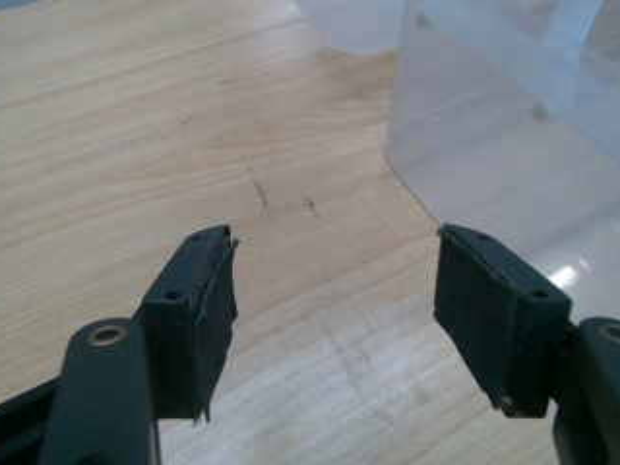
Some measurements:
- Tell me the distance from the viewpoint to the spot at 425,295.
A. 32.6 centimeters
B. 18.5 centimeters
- B
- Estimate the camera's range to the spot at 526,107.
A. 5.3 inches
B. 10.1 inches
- A
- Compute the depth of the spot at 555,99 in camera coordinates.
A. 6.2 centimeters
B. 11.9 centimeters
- B
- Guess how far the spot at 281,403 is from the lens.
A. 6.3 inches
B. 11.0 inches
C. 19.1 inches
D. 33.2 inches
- A
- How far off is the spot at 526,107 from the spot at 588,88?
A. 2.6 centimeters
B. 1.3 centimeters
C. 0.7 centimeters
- A
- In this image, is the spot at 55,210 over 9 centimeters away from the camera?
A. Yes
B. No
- A
